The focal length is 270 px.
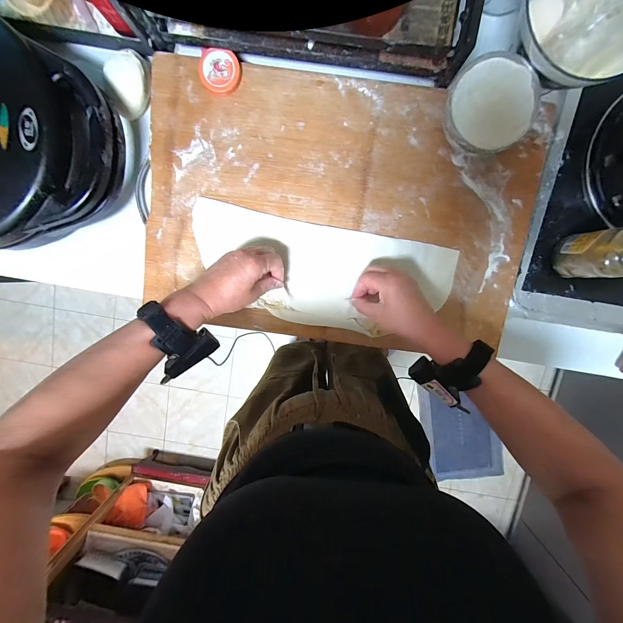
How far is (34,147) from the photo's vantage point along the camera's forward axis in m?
0.353

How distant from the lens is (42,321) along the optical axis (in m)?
1.282

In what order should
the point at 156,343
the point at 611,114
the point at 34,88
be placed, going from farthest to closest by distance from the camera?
the point at 611,114 > the point at 34,88 > the point at 156,343

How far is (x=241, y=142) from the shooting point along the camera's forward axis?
41.7 centimetres

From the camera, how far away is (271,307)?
44.9cm

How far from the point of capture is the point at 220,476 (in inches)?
14.48

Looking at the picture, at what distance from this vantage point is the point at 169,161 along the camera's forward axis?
42.6 centimetres

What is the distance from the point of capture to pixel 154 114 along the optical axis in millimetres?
418

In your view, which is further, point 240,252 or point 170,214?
point 170,214

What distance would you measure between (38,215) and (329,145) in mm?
422

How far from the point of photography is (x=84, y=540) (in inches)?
37.96

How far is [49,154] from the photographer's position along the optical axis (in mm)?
362

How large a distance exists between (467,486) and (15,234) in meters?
1.890

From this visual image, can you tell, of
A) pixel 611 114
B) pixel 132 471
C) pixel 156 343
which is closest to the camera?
pixel 156 343

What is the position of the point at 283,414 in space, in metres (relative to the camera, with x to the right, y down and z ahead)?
(-0.039, 0.146, 0.387)

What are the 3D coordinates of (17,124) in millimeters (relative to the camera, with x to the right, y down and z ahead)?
(-371, -236, 346)

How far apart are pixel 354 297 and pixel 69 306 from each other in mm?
1523

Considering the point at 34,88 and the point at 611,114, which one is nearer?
the point at 34,88

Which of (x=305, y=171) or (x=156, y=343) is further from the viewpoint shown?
(x=305, y=171)

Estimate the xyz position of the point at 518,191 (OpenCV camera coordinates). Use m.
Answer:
(0.314, -0.181, 0.416)

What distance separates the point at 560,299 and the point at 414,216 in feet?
0.902

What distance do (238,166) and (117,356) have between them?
317mm

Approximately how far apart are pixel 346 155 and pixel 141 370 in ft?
1.316
